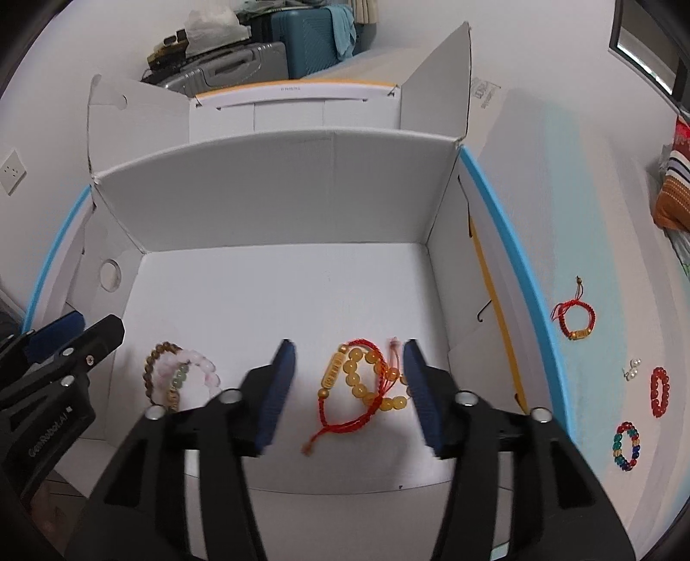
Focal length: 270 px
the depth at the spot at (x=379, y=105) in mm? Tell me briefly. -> Close to 340 millimetres.
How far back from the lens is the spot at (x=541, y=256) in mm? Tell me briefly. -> Around 265 millimetres.
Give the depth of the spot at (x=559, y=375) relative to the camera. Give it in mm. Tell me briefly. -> It's about 81 millimetres away.
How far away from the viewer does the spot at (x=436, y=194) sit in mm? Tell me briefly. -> It's roughly 208 millimetres from the lens.
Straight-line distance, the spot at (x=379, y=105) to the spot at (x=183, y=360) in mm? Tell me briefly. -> Just about 414 millimetres.
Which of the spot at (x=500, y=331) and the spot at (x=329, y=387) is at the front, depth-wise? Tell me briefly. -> The nearer one is the spot at (x=500, y=331).
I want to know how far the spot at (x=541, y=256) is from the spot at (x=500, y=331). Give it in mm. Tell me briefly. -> It's about 211 millimetres.
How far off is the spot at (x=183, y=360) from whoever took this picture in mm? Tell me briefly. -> Estimated at 187 millimetres.
